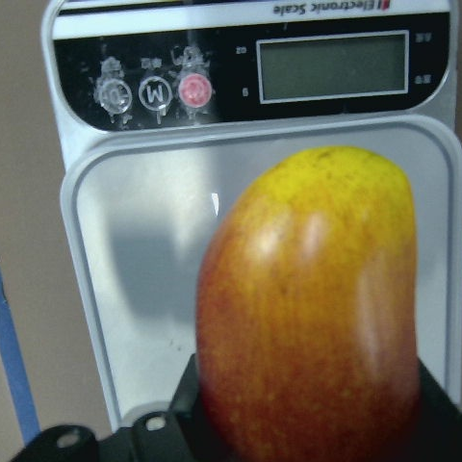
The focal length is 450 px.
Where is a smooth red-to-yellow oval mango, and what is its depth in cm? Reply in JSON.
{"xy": [307, 355], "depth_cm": 11.3}
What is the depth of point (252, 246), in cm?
11.6
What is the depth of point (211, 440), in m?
0.124
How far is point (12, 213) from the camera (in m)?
0.189
